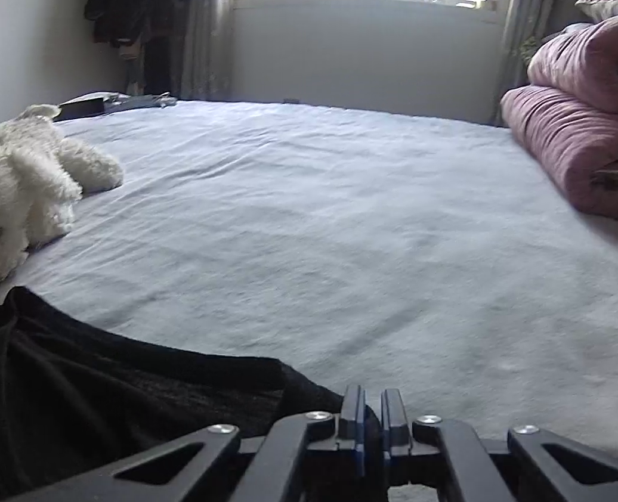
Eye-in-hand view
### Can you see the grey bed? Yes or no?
Yes

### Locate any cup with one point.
No cup in view, so I can't say.

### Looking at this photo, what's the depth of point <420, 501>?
13.7 cm

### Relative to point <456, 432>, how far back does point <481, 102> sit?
187.9 cm

